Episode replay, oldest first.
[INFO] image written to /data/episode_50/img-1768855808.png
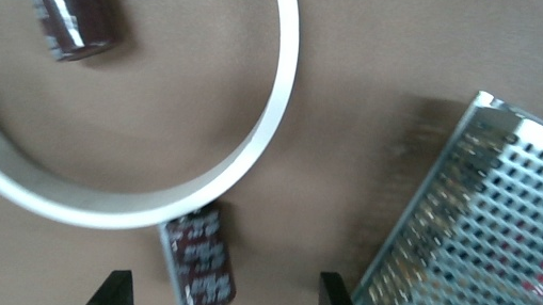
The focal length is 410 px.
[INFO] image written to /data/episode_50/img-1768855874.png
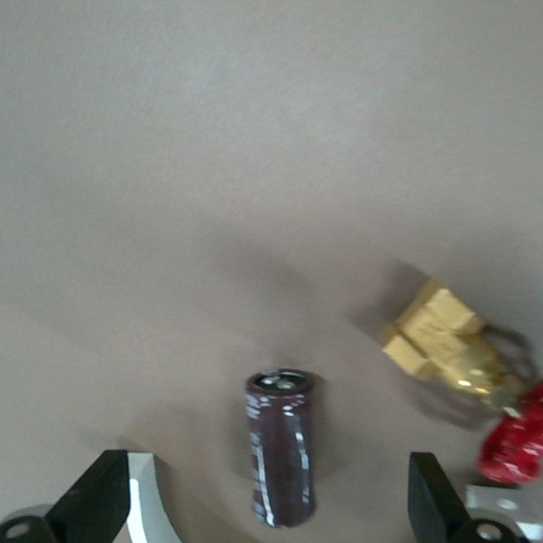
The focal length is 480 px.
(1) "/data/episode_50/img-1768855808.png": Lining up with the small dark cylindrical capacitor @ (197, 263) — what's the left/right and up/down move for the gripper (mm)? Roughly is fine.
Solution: Left: 14 mm, up: 8 mm.
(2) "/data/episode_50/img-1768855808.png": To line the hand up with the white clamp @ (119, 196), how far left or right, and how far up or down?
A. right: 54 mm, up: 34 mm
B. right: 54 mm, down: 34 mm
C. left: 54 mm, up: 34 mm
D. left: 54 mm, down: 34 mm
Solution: C
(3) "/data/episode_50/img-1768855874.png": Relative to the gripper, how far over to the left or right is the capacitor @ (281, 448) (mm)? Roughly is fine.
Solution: Right: 3 mm.
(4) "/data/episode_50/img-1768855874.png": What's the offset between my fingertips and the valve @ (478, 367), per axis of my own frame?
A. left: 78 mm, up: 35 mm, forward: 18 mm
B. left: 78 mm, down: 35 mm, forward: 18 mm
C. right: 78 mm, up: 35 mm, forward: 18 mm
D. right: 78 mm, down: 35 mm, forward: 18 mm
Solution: C
